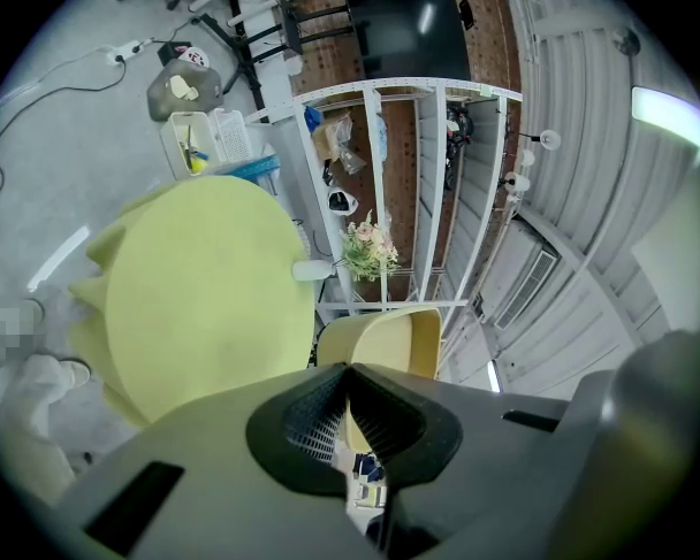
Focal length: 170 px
Give the depth of point (221, 242) relative to the camera. 0.285 metres
depth of point (256, 177) 1.095 metres
Estimate the distance that separates point (221, 242) and point (456, 216). 2.306 metres
